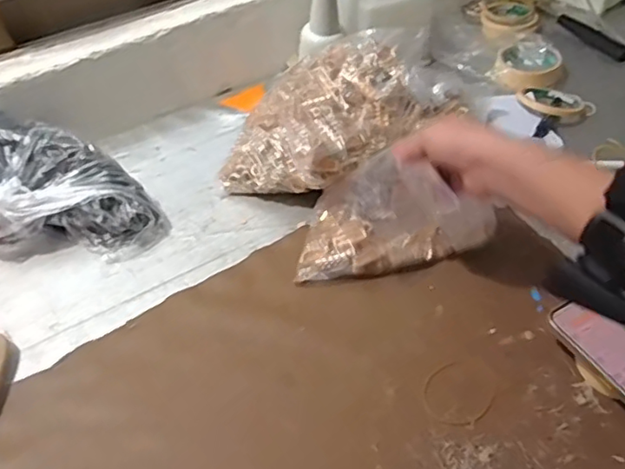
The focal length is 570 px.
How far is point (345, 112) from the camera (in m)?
0.63
